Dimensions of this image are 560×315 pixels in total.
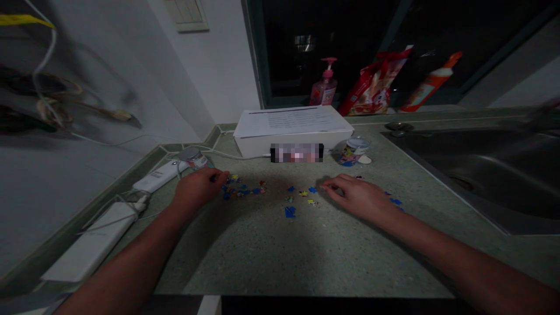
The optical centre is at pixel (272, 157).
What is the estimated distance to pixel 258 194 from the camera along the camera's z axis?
1.195ft

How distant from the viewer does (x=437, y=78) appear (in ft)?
1.526

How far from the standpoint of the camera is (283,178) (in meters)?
0.403

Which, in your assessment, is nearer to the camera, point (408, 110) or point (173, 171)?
point (173, 171)

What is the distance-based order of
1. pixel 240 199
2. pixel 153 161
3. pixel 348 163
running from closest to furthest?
pixel 240 199
pixel 348 163
pixel 153 161

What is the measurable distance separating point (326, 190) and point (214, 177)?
0.255 metres

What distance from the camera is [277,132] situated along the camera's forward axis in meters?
0.399

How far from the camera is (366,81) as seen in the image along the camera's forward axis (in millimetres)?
491

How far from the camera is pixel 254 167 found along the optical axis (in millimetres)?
448

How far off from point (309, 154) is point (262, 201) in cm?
23.1

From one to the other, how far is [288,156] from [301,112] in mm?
225

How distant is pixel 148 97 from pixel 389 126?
2.807ft

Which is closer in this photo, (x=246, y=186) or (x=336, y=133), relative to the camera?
(x=246, y=186)

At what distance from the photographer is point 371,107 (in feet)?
1.698

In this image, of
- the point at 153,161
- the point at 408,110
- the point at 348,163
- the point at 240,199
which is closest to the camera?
the point at 240,199

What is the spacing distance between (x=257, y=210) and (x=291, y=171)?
0.174m

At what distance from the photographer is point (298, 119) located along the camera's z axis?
1.442 feet

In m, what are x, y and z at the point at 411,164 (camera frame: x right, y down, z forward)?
(0.421, 0.030, 0.409)

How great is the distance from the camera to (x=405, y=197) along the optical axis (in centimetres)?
32.7

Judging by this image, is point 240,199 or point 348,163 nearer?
point 240,199

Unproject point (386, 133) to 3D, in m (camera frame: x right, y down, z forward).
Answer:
(0.455, -0.122, 0.541)

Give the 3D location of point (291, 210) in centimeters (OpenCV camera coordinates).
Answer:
(4.5, 16.7, 32.2)

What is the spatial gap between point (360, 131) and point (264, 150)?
1.402ft
